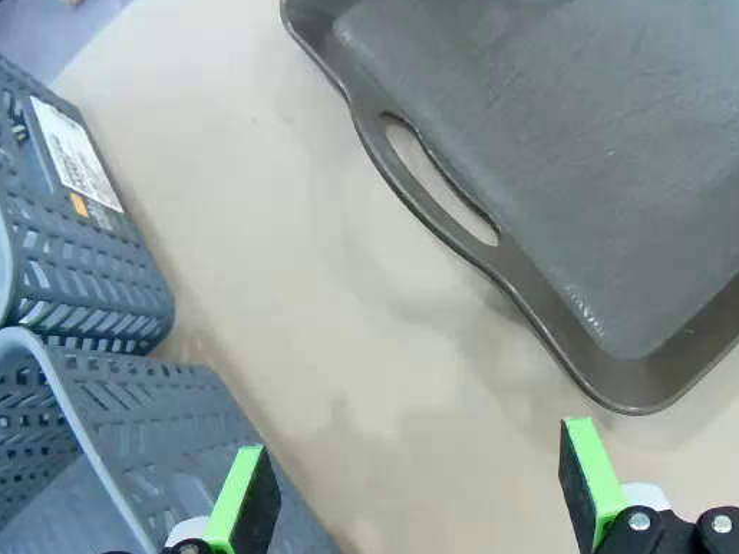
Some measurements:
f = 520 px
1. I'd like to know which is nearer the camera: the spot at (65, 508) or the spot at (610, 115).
spot at (610, 115)
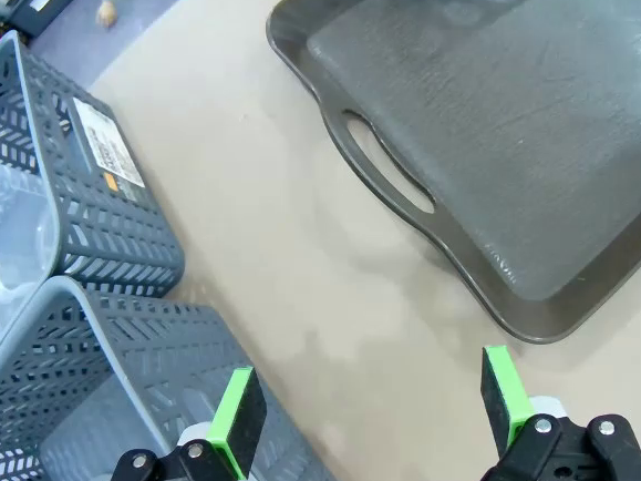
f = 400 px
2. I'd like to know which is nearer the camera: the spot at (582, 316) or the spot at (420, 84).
spot at (582, 316)
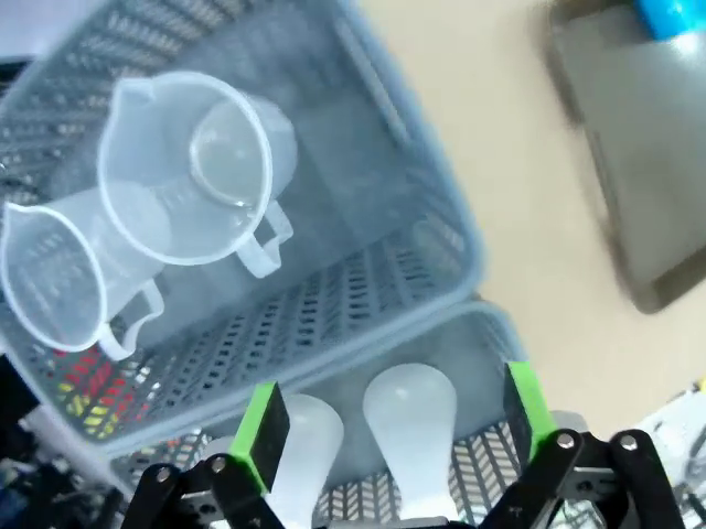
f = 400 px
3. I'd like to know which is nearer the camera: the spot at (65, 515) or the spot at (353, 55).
spot at (353, 55)
